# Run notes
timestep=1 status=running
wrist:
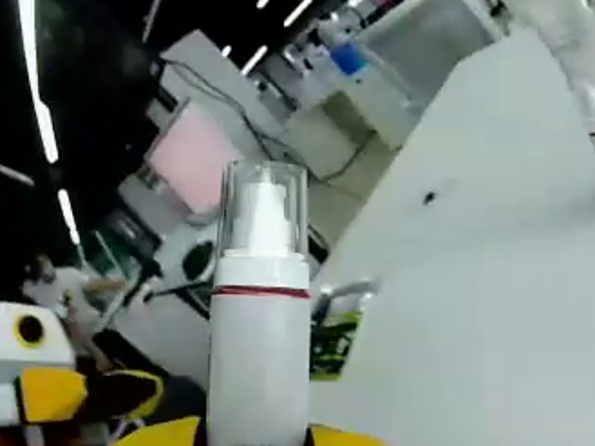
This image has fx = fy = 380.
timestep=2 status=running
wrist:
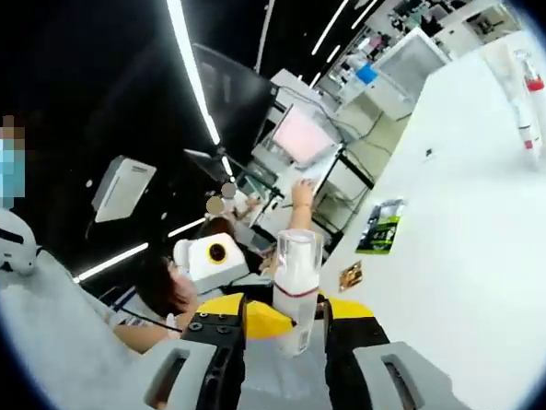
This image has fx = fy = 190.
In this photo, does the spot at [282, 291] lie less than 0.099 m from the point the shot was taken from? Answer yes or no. no
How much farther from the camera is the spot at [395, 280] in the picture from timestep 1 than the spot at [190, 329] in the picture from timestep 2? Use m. 0.4 m
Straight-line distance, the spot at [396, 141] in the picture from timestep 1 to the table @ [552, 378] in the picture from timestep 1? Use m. 3.1 m
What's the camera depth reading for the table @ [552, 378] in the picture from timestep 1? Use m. 0.2 m
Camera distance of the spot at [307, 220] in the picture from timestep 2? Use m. 0.6 m
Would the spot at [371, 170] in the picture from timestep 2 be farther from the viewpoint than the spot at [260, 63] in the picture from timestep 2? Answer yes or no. no
